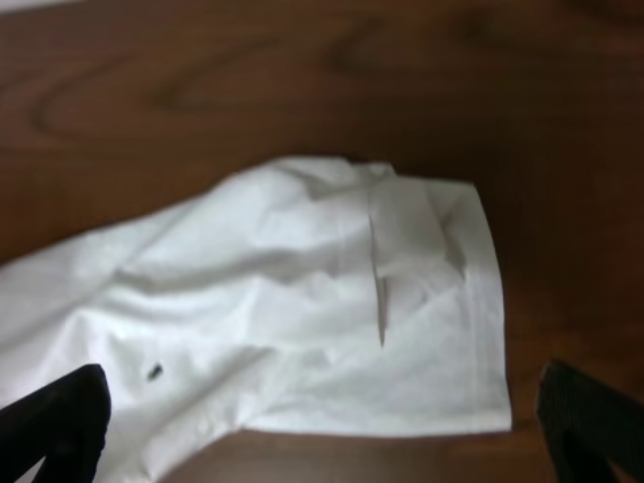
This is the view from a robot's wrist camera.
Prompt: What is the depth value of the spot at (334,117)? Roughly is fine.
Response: 30 cm.

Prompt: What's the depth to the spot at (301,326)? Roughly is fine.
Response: 24 cm.

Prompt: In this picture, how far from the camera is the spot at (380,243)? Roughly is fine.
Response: 24 cm.

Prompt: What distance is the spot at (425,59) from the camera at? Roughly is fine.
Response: 30 cm.

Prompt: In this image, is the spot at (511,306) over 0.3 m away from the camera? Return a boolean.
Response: False

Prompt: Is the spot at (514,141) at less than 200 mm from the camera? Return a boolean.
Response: False

